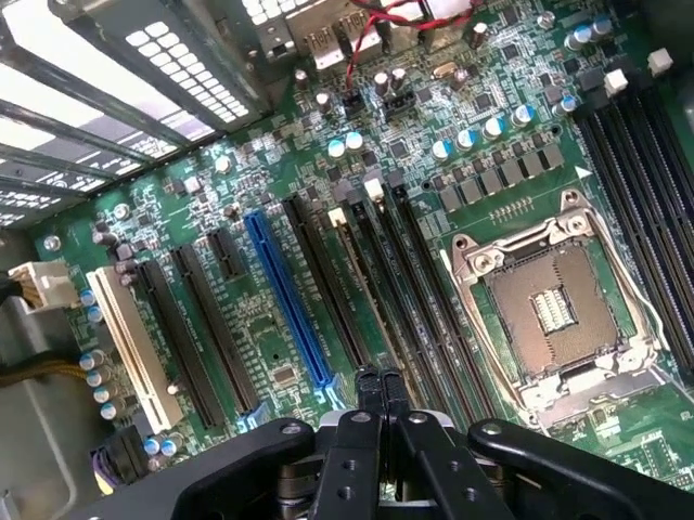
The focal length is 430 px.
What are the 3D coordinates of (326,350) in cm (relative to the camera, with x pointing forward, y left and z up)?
(21.4, 1.0, -4.3)

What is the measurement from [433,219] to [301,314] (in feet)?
0.256

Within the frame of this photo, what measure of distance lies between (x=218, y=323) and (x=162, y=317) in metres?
0.028

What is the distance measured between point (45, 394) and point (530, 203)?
249 millimetres

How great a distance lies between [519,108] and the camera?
0.194 metres

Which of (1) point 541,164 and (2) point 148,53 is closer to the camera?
(2) point 148,53

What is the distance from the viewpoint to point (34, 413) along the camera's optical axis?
0.633 ft

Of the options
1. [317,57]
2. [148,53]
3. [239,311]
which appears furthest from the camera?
[239,311]

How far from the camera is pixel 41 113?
137 mm

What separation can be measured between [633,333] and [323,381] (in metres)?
0.150

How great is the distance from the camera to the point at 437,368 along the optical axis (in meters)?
0.208

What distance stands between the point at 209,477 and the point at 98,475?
0.148m

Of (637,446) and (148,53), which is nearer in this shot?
(148,53)

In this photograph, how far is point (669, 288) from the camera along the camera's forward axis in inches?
7.88

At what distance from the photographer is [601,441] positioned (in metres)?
0.206

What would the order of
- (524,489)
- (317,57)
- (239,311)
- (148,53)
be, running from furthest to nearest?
1. (239,311)
2. (317,57)
3. (148,53)
4. (524,489)

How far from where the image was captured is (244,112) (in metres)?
0.196

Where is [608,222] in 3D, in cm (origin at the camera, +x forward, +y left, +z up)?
(20.2, -12.5, 2.0)

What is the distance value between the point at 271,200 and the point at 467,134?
0.099 m

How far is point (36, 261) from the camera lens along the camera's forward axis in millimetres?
222

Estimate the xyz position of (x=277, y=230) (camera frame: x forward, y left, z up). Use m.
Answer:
(0.214, 0.035, 0.017)

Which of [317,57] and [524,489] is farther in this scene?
[317,57]

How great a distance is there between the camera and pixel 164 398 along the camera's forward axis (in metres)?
0.210
